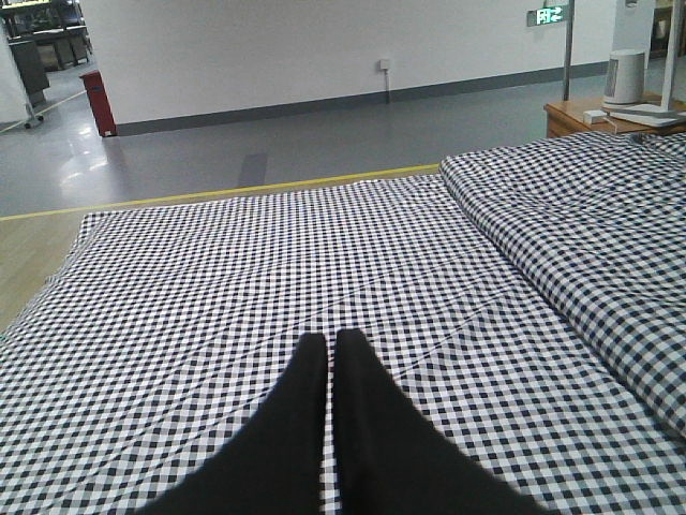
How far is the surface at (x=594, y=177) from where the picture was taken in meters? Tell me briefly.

1.16 m or so.

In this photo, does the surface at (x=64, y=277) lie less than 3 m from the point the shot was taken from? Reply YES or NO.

YES

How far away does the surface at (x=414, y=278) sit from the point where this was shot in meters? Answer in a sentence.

It's 1.02 m away.

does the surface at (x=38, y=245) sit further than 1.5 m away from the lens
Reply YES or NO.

YES

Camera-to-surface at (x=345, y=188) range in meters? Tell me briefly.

1.50 m, roughly.

